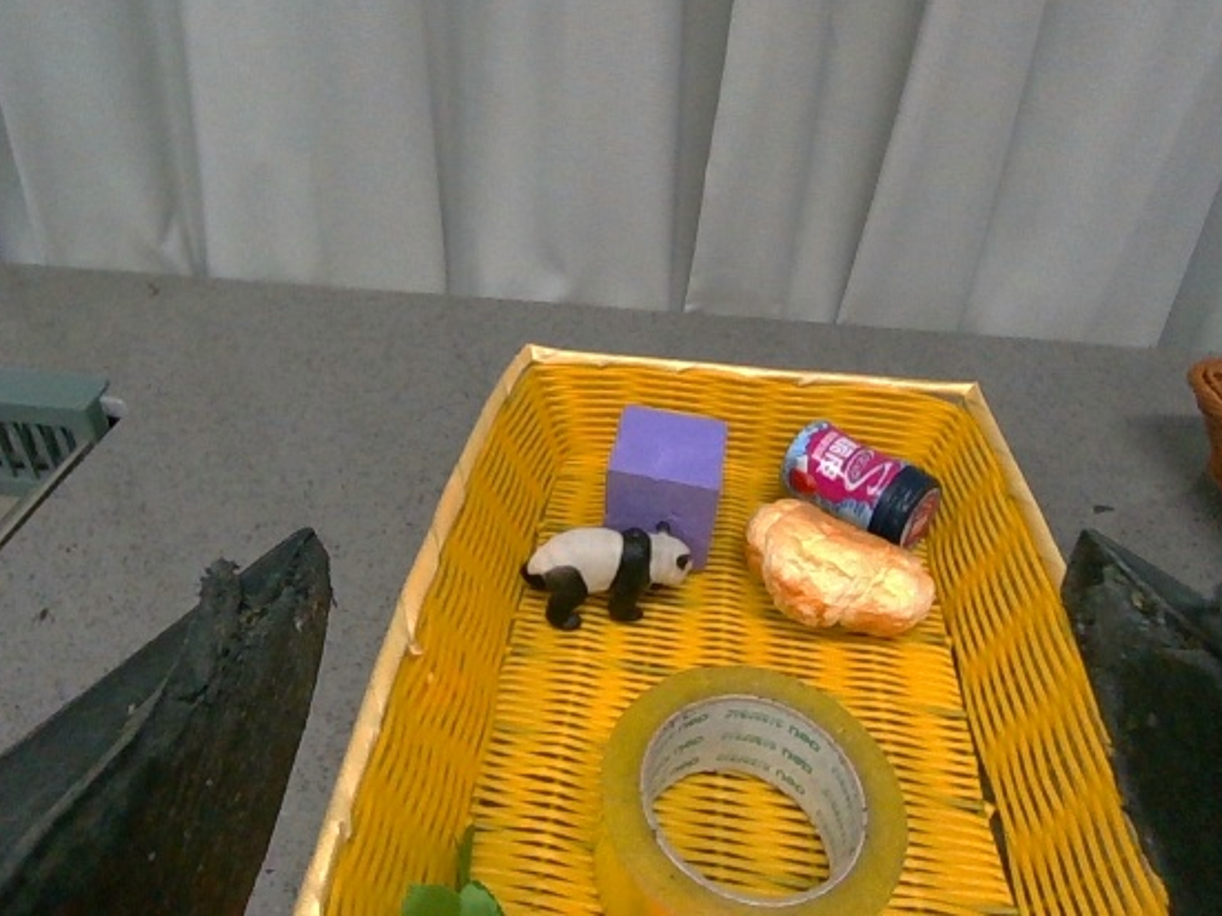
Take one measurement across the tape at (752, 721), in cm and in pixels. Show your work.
True span ≈ 11.0 cm
Opposite edges: (604, 791), (899, 791)
Span in the image = 899 - 604 = 295 px
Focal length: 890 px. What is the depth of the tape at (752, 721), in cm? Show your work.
Distance from the camera = focal length × true span / span in the image = 890 × 11.0 / 295 = 33.2 cm
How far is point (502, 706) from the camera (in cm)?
40.6
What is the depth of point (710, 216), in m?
0.682
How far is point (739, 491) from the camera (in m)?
0.539
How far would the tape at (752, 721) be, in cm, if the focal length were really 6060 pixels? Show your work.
Distance from the camera = focal length × true span / span in the image = 6060 × 11.0 / 295 = 226.0 cm
